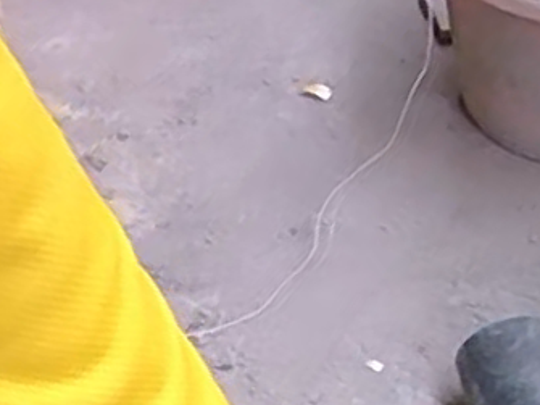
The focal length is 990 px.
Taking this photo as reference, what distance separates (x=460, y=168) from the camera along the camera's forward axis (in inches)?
27.27

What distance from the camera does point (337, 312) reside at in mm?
603

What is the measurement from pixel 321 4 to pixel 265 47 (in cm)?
7.2

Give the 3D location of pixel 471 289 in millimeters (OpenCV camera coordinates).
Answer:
(127, 55, 614)

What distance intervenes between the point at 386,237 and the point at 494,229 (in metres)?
0.07

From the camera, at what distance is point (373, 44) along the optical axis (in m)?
0.79

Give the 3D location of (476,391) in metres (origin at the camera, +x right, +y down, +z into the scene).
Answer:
(0.108, 0.098, 0.506)

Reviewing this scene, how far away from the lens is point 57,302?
0.21 metres

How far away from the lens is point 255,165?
27.85 inches

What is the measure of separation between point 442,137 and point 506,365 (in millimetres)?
250

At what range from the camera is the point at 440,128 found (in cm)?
71.5

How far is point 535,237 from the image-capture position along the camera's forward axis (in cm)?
63.5

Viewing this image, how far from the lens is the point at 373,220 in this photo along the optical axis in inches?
25.80

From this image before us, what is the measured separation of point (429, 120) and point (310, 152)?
0.09m

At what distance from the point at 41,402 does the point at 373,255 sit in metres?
0.44

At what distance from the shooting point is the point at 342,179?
0.68 m

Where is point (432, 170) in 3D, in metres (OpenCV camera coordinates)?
(0.115, -0.023, 0.691)
